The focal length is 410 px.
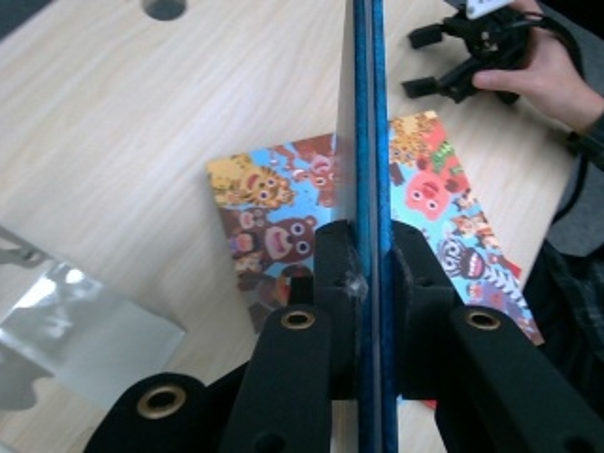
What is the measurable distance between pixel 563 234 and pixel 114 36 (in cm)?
131.0

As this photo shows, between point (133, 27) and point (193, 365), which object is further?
point (133, 27)

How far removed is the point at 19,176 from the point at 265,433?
17.46 inches

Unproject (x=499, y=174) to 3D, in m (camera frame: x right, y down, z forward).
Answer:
(0.235, -0.062, 0.471)

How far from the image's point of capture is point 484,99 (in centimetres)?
50.1

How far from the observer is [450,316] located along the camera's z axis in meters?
0.07

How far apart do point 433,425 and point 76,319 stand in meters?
0.34

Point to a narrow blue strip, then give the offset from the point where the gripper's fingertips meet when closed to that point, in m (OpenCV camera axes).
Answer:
[365,142], offset (-0.002, -0.028, -0.016)

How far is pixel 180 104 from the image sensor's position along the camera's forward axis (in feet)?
1.46

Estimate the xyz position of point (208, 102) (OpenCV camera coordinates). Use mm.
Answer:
(-100, -134, 451)

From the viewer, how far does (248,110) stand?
1.493ft

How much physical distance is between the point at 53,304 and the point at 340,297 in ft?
1.22

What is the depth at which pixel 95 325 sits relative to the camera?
0.37m

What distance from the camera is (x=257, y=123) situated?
1.480 ft

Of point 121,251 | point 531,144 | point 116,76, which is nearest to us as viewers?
point 121,251

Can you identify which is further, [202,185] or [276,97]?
[276,97]

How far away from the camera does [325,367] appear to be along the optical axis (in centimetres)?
6.0

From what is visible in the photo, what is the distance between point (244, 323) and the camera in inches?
15.23
